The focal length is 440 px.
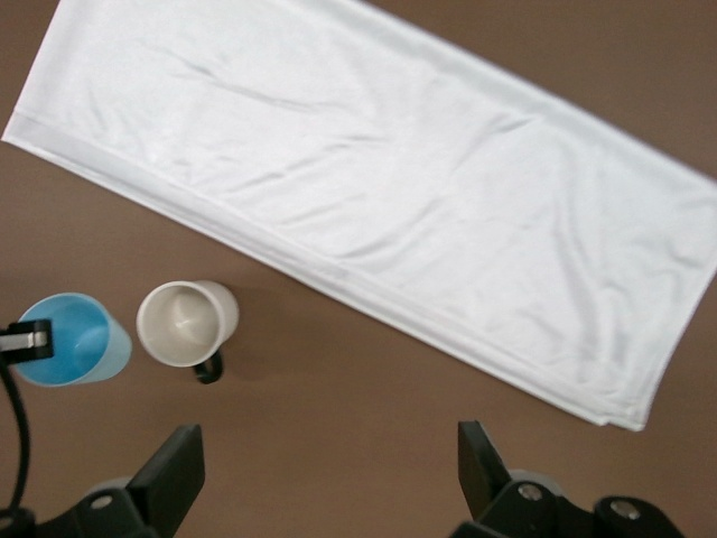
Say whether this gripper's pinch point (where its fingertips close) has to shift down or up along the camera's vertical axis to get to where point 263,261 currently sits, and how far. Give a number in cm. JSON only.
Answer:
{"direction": "up", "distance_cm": 7.1}

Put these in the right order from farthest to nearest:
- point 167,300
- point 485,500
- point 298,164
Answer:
point 298,164 > point 167,300 > point 485,500

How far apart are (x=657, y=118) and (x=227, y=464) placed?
72.0cm

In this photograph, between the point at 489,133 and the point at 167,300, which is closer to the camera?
the point at 167,300

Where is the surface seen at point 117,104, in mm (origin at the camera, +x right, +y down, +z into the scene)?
(-306, -208, 539)

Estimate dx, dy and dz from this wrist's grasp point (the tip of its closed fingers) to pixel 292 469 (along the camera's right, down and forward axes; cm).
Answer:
(-7.8, 19.9, 40.0)

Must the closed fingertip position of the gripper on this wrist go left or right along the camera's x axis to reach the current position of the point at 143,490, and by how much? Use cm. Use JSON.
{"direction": "left", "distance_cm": 4.6}

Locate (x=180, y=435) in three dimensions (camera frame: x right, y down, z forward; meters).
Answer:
(-0.057, 0.052, 0.137)

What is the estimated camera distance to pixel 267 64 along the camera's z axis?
0.54 m

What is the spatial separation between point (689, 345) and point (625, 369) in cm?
9.2

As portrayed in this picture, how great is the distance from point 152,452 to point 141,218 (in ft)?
1.00

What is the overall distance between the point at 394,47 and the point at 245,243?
0.31 m

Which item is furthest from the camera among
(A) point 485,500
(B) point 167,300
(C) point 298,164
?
(C) point 298,164

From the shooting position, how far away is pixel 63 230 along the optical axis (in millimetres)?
547

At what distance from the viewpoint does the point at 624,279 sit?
1.852ft

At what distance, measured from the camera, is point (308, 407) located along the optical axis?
561 mm

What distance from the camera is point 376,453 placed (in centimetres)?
56.5

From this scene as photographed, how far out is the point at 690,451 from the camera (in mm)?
578

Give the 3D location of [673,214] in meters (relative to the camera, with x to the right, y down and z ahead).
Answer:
(0.409, -0.074, 0.562)

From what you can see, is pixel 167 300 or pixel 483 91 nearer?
pixel 167 300

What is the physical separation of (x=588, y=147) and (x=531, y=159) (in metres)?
0.08

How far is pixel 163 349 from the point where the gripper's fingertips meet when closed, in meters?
0.39

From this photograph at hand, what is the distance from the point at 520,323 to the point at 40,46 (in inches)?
27.54

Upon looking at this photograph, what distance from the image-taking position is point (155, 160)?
54.4 cm

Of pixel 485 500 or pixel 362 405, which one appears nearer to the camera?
pixel 485 500

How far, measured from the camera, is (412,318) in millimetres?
557

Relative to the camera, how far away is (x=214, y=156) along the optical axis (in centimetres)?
54.5
